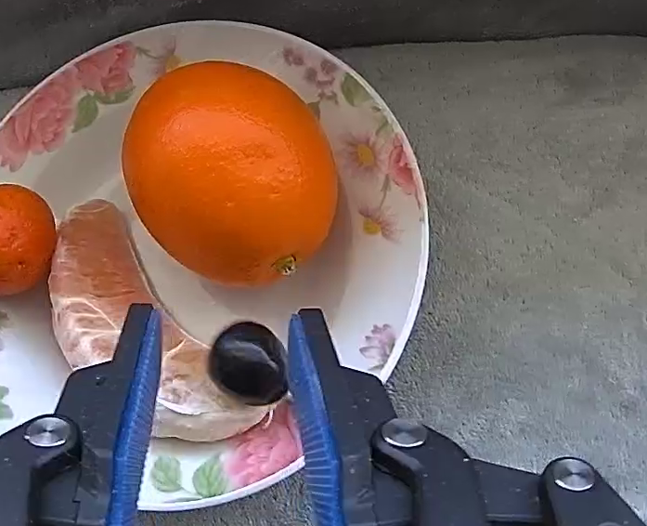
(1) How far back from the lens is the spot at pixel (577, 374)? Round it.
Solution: 19 cm
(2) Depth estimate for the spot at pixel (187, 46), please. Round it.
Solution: 21 cm
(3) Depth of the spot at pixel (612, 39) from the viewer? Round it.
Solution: 22 cm
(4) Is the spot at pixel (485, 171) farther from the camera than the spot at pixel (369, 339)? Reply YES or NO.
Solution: YES
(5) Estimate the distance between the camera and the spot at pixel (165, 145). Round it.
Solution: 16 cm
